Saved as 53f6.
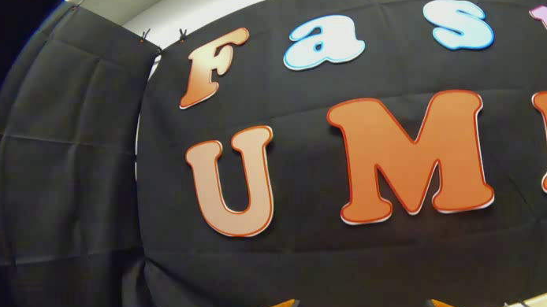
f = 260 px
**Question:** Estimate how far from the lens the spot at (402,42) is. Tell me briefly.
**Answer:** Estimated at 54.5 centimeters.

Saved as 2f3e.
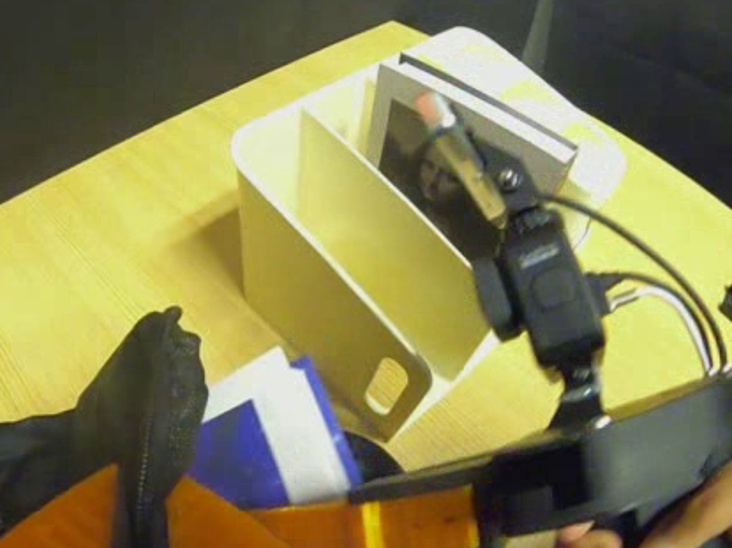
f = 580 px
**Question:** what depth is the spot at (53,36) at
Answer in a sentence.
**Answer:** The spot at (53,36) sits about 42.0 centimeters away.

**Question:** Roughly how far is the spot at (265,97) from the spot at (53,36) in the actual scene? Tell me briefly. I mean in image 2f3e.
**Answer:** Close to 34.2 centimeters.

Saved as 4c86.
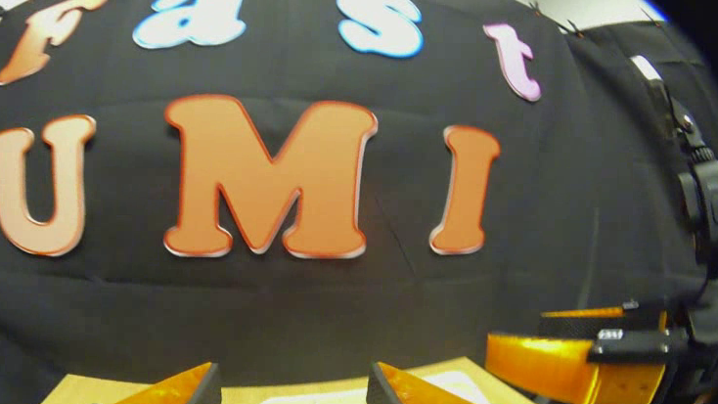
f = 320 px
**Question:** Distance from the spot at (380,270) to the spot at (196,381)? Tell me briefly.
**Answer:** Roughly 53.4 centimeters.

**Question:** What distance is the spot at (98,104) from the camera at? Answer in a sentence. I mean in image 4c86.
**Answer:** The spot at (98,104) sits about 38.3 centimeters away.

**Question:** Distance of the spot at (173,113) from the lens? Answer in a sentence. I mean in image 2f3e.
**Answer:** The camera is 65.7 centimeters from the spot at (173,113).

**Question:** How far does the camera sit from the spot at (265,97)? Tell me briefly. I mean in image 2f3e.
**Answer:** 73.0 centimeters or so.

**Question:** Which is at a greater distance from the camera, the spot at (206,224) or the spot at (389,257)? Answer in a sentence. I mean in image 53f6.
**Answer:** It would be the spot at (206,224).

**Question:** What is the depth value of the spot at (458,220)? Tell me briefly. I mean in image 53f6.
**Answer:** Roughly 45.5 centimeters from the viewpoint.

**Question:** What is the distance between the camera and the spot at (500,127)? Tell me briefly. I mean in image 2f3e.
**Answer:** About 39.6 centimeters.

